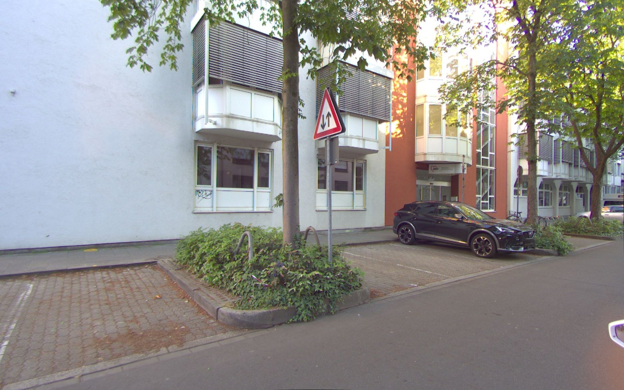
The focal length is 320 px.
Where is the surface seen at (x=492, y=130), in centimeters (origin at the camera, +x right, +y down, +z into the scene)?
(1237, -447, 2220)

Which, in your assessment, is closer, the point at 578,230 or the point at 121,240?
the point at 121,240

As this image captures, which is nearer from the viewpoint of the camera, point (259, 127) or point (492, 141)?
point (259, 127)

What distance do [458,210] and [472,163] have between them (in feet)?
39.4

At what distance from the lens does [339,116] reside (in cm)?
486

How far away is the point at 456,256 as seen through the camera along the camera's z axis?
8780 mm

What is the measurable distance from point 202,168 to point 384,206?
8553mm

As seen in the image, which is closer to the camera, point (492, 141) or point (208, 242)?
point (208, 242)

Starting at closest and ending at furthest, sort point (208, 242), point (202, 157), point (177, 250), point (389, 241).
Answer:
point (208, 242), point (177, 250), point (389, 241), point (202, 157)

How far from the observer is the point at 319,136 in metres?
5.28

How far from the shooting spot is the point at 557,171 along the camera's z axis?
25521mm

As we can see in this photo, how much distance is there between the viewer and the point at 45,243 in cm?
770

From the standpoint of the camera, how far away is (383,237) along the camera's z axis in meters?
11.6

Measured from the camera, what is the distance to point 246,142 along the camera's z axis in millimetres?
10818

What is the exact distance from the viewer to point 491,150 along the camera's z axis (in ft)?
72.9

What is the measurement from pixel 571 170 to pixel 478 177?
14524 millimetres

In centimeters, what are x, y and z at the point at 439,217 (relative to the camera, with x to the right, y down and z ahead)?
(400, 61, 1021)

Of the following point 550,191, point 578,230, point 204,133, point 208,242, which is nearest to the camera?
point 208,242

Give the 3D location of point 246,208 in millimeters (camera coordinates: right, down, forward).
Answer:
(-2309, 355, 10912)

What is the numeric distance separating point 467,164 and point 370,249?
1346cm

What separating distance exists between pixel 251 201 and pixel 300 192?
203 centimetres

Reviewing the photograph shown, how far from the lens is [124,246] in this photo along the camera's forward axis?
27.7 feet

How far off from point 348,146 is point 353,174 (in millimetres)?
1507
